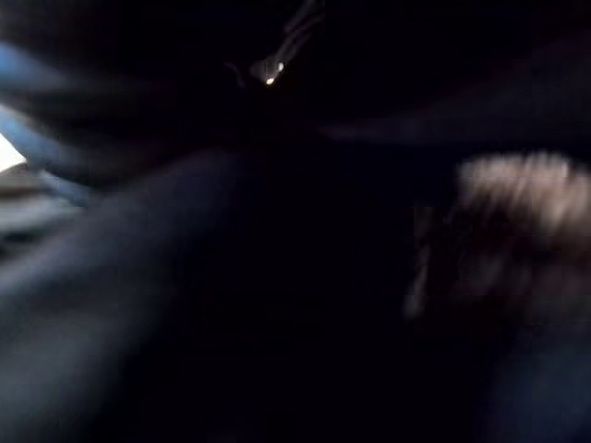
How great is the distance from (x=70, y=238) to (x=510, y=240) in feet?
0.382

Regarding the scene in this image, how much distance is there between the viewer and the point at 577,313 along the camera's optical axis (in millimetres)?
62

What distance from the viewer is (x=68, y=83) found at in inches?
3.41

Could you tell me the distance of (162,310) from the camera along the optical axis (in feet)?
0.229

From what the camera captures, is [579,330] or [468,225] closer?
[579,330]

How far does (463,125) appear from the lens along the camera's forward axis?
0.091 m

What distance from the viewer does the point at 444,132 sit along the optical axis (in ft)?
0.306

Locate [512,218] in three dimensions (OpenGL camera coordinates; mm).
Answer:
(63, 5, -79)

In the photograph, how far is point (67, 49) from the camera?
0.266 ft

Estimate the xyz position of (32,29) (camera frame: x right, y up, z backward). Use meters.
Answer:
(-0.064, 0.053, -0.074)

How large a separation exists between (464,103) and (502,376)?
0.250ft

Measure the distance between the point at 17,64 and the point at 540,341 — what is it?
0.502ft

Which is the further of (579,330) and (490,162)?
(490,162)

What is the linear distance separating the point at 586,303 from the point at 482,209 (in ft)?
0.107

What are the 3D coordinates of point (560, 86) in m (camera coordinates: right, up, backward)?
(0.074, 0.040, -0.076)

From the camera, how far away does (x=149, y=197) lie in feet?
0.280

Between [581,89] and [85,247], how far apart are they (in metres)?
0.130

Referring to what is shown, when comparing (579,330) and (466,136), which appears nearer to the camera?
(579,330)

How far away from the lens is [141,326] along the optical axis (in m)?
0.066

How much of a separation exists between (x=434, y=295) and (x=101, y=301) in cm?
8.4

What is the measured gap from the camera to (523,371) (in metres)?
0.061
